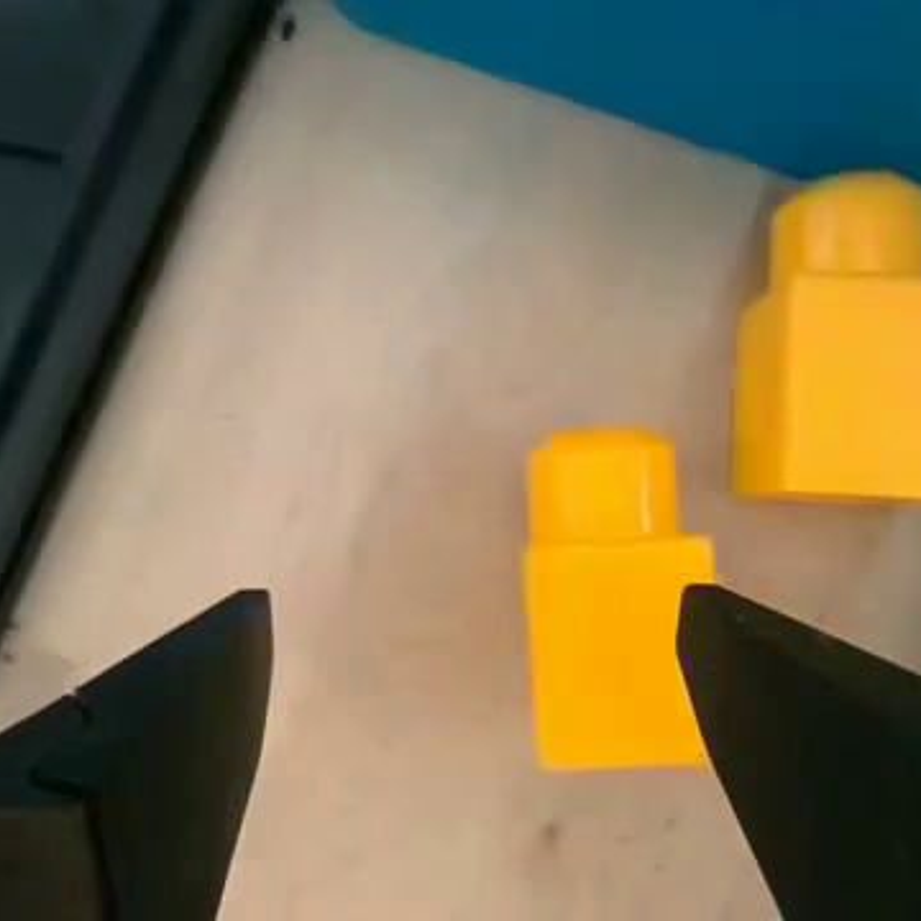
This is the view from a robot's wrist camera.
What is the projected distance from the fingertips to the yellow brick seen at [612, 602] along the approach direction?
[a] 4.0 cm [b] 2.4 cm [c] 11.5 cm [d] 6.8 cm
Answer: b
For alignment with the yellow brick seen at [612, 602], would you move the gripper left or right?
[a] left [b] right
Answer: b
